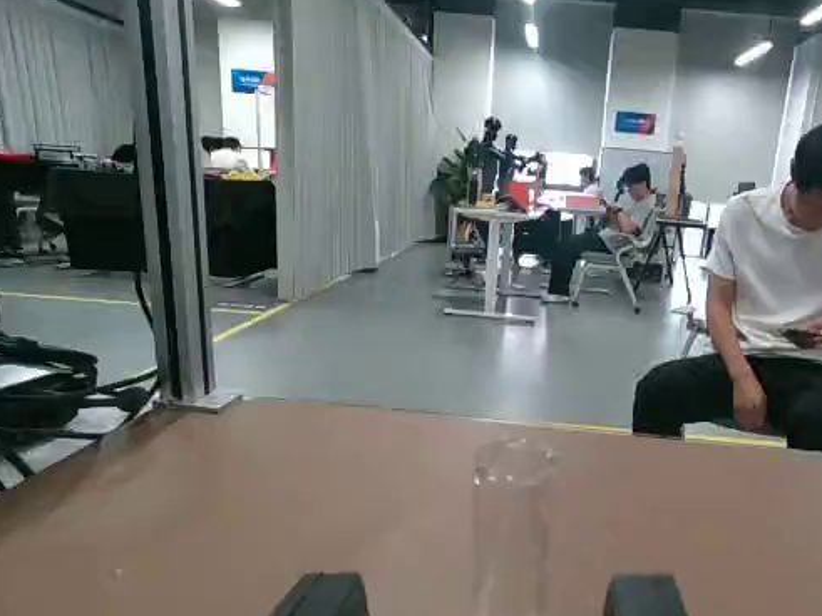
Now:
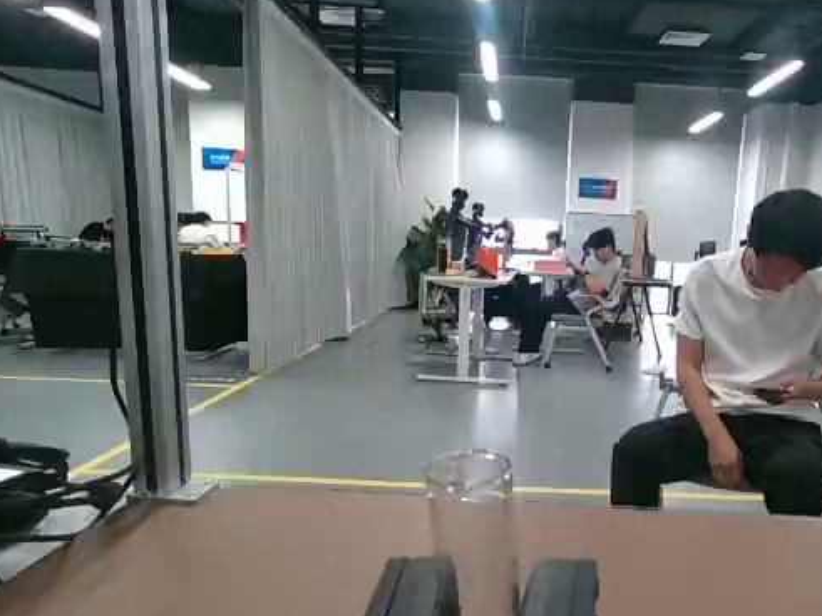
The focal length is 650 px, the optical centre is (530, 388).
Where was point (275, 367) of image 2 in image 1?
[303, 296]
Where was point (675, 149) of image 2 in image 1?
[719, 82]
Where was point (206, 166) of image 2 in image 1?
[236, 89]
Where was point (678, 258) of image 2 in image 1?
[715, 199]
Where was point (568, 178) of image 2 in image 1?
[605, 111]
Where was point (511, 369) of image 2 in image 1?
[538, 306]
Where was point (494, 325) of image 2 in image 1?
[523, 262]
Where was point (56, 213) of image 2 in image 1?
[87, 132]
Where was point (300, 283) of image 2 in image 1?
[329, 212]
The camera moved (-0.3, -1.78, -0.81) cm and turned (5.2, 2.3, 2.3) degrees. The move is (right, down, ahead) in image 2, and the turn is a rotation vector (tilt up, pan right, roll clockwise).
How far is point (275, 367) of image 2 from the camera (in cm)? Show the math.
Match in image 1: (303, 296)
Lens distortion: small
With the camera's turn undone = (303, 296) rotated by (-5.2, -2.3, -2.3) degrees = (273, 364)
Parallax in y = 364 − 367 = -3 px, too small to triangulate
Depth ≈ 473.4 cm
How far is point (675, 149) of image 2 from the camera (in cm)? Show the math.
Match in image 1: (719, 82)
Lens distortion: small
With the camera's turn undone = (719, 82) rotated by (-5.2, -2.3, -2.3) degrees = (674, 148)
Parallax in x = 674 − 675 = -1 px, too small to triangulate
Depth ≈ 653.7 cm
